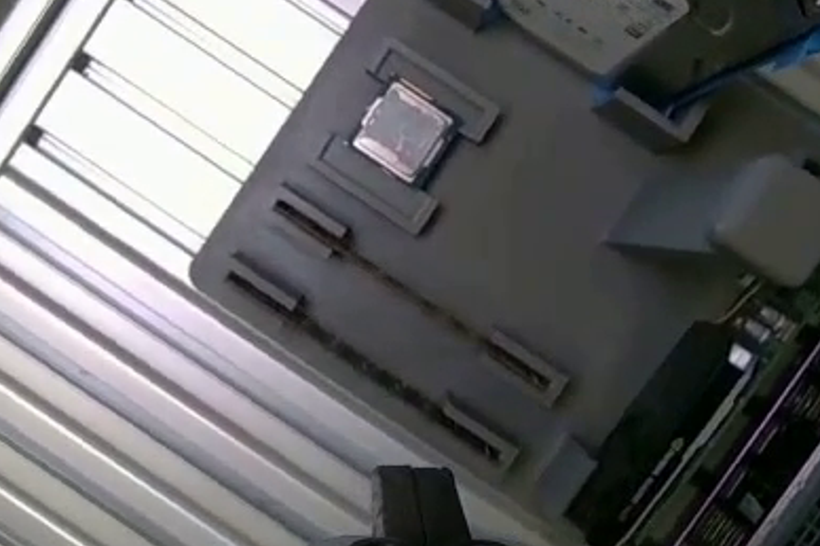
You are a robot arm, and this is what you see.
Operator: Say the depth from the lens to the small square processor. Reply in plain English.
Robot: By my estimate, the small square processor is 0.350 m from the camera.
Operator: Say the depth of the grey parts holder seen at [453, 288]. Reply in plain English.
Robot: By my estimate, the grey parts holder seen at [453, 288] is 0.362 m from the camera.
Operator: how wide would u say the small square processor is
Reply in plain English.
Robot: The physical width of the small square processor comes out to 0.034 m.
